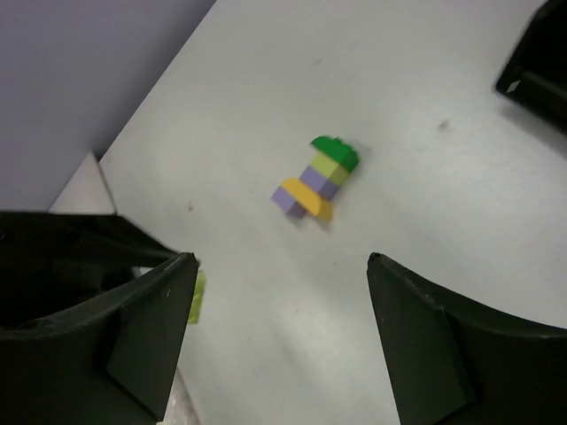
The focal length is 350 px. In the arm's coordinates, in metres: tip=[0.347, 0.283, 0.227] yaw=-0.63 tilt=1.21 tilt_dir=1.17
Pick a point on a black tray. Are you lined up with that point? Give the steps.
Black tray: pixel (543, 57)
Going straight down, the gripper lands at: (406, 291)
Offset right in the image ≈ 0.138 m
Offset up in the image ≈ 0.180 m
Image right, in the arm's axes = (cos(yaw), sin(yaw)) = (cos(-0.63), sin(-0.63)) = (0.808, -0.589)
Image up, in the arm's axes = (-sin(yaw), cos(yaw)) = (0.589, 0.808)
Move = offset right × image right + offset up × image up = 0.138 × (0.808, -0.589) + 0.180 × (0.589, 0.808) = (0.218, 0.064) m
Goal = tip + move = (0.347, 0.283) + (0.218, 0.064) = (0.565, 0.347) m
Length of the move = √(0.218² + 0.064²) = 0.227 m
Lined up (within 0.02 m)? 0.227 ≥ 0.02, so no
